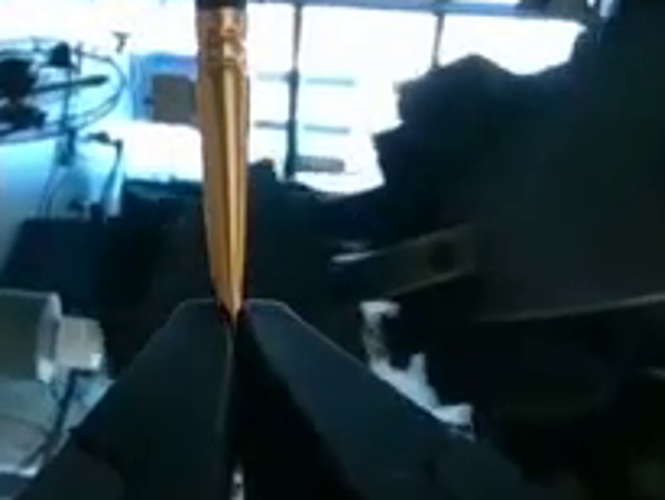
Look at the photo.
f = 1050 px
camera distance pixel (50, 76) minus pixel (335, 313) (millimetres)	2384
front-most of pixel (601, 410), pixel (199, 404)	pixel (199, 404)
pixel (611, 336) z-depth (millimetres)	227
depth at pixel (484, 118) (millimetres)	217
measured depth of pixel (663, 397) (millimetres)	234
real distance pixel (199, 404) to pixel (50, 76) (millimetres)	2657
